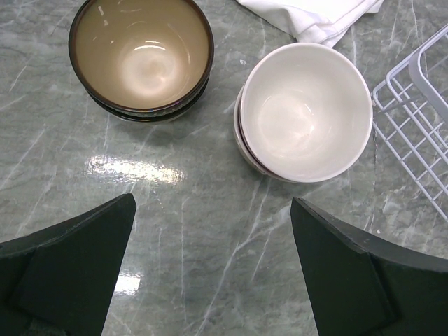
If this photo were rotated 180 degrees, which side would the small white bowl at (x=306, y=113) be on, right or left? left
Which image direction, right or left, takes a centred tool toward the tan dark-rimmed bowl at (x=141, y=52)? left
